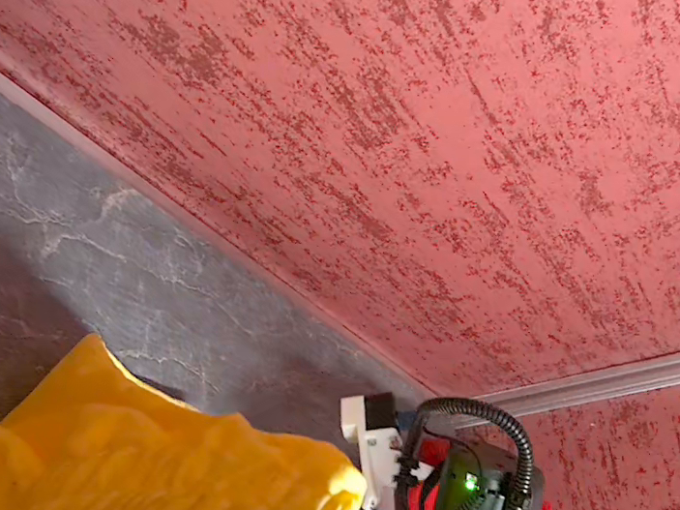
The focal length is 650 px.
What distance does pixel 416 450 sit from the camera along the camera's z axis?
19.73 inches

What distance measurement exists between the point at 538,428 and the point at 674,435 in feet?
0.634

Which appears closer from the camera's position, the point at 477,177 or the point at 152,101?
the point at 152,101

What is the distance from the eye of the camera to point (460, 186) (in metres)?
0.593

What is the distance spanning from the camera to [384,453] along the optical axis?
20.52 inches

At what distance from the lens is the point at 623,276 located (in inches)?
28.60

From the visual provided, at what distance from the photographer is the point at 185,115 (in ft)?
1.721

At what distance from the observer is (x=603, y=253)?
684 mm

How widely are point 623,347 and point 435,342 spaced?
267 mm

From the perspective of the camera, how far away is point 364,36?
45.6 cm

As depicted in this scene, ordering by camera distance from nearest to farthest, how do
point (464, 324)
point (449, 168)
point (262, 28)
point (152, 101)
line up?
point (262, 28)
point (152, 101)
point (449, 168)
point (464, 324)

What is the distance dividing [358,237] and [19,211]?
0.321 metres

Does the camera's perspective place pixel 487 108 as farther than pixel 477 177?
No

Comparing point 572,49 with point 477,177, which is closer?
point 572,49

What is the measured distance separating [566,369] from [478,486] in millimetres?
576

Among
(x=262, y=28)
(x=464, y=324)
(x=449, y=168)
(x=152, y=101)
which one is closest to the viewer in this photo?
(x=262, y=28)

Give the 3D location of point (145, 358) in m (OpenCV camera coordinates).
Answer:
(-0.152, 0.077, 0.506)

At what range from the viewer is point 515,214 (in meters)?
0.626

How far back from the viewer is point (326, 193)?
60.2 centimetres

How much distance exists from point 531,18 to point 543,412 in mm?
713

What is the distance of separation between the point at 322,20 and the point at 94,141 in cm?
21.0

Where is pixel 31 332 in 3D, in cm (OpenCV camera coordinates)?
(-20.3, 4.9, 42.8)

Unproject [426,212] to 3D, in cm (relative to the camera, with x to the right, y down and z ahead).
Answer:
(8.2, -3.7, 62.7)
